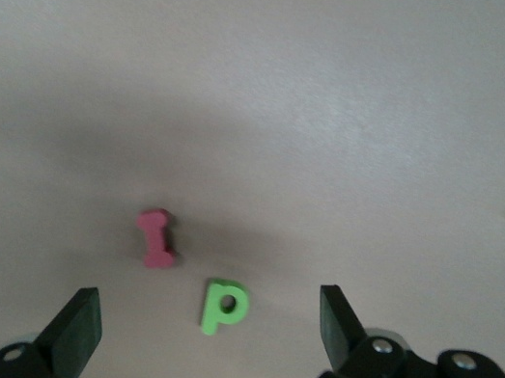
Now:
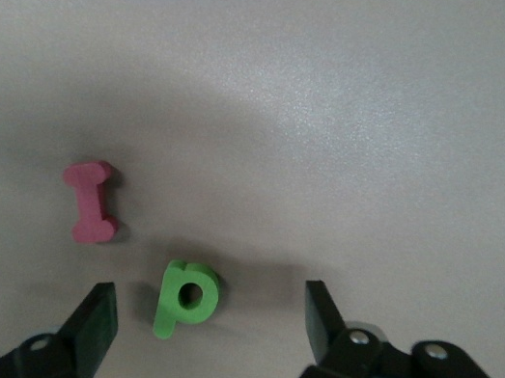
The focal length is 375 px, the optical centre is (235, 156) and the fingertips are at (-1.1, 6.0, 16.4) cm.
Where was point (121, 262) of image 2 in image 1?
[179, 282]
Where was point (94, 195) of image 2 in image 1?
[158, 234]
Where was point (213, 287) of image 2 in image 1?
[245, 297]
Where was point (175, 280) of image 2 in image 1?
[216, 293]
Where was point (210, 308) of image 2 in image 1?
[242, 312]
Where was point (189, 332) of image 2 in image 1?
[229, 329]
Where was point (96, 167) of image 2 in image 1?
[158, 214]
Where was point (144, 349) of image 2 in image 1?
[196, 344]
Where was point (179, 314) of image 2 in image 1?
[220, 317]
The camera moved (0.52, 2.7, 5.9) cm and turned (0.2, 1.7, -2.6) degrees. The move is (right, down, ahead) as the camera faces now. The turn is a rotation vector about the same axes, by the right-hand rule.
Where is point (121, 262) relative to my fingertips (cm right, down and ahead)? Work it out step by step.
Match in image 1: (179, 282)
Lens distortion: small
Without the rotation = (179, 282) rotated by (-0.2, -1.7, 2.6) degrees = (162, 281)
Shift in x = 162 - 121 = 41 px
Pixels from centre = 162 - 235 = -73 px
Depth = (focal length × move right - pixels from centre × move ahead) / shift = (375 × 0.52 - (-73) × 5.9) / 41 = (195 - (-430.7)) / 41 = 625.7 / 41 = 15.3 cm
Right of the camera = (x - centre x) × depth / focal length = (121 - 235) × 15.3 / 375 = -4.7 cm
Down from the camera = (y - centre y) × depth / focal length = (262 - 156) × 15.3 / 375 = 4.3 cm
From the fingertips = (right, down, depth) - fingertips = (-4.7, 4.3, 15.3) - (-1.1, 6.0, 16.4) = (-3.6, -1.7, -1.1) cm
Between the fingers? maybe
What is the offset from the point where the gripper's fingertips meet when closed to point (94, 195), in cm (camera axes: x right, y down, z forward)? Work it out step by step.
Match in image 1: (158, 234)
Lens distortion: small
Without the rotation = (158, 234) rotated by (-0.2, -1.7, 2.6) degrees = (143, 232)
Shift in x = 143 - 94 = 49 px
Pixels from centre = 143 - 235 = -92 px
Depth = (focal length × move right - pixels from centre × move ahead) / shift = (375 × 0.52 - (-92) × 5.9) / 49 = (195 - (-542.8)) / 49 = 737.8 / 49 = 15.1 cm
Right of the camera = (x - centre x) × depth / focal length = (94 - 235) × 15.1 / 375 = -5.7 cm
Down from the camera = (y - centre y) × depth / focal length = (195 - 156) × 15.1 / 375 = 1.6 cm
From the fingertips = (right, down, depth) - fingertips = (-5.7, 1.6, 15.1) - (-1.1, 6.0, 16.4) = (-4.6, -4.4, -1.3) cm
Between the fingers? no
